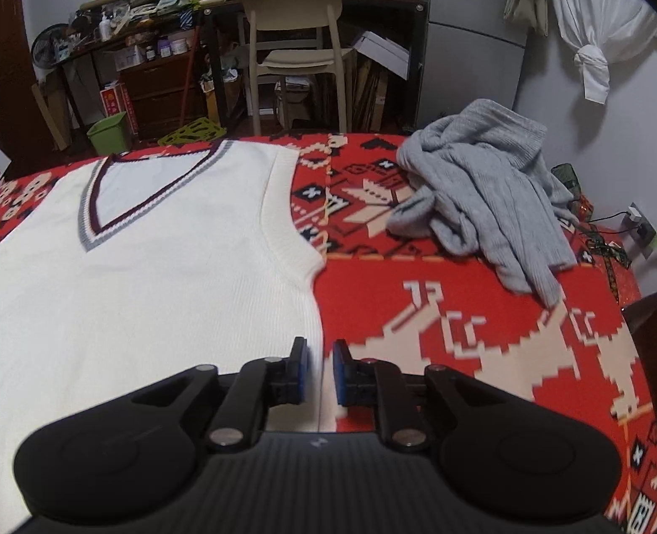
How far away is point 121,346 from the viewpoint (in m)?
0.161

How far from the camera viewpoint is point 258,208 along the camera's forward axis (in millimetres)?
251

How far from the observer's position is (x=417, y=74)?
1198mm

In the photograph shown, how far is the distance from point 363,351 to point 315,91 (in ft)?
4.986

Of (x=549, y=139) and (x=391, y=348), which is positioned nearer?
(x=391, y=348)

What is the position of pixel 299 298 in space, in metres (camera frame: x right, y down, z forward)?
(-0.018, 0.019, 0.191)

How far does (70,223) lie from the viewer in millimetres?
250

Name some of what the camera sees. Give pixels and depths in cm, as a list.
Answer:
- grey ribbed sweater [490,197]: 22.0 cm

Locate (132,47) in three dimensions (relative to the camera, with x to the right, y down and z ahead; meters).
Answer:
(-1.060, -1.214, 1.129)

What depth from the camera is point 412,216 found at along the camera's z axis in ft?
0.721

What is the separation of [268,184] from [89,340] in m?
0.201

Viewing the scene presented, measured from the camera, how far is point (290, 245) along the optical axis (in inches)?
8.76

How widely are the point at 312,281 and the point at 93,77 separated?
2.558 m

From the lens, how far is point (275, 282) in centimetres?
20.0

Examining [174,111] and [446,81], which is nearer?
[446,81]

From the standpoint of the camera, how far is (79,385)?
0.139 metres

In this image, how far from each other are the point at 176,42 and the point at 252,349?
1.777 metres

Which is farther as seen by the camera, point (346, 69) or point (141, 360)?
point (346, 69)
